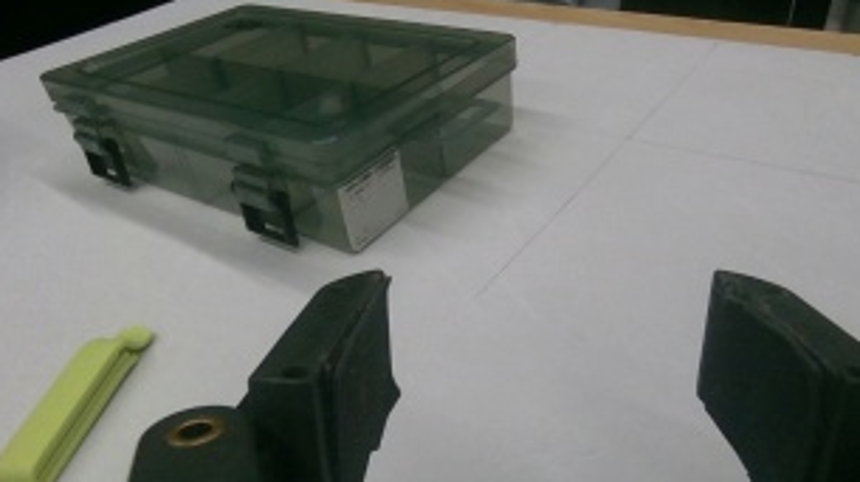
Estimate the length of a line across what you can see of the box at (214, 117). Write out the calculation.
True size ≈ 21.1 cm
Edge pixels: (52, 100), (486, 148)
Size in the image = √((486 - 52)² + (148 - 100)²) = 437 px
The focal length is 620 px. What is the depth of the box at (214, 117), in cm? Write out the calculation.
Depth = focal length · true size / size in the image = 620 · 21.1 / 437 = 29.9 cm
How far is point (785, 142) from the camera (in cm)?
28.7
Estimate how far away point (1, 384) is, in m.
0.206
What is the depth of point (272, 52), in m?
0.340
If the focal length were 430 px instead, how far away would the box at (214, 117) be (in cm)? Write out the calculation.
Depth = focal length · true size / size in the image = 430 · 21.1 / 437 = 20.8 cm
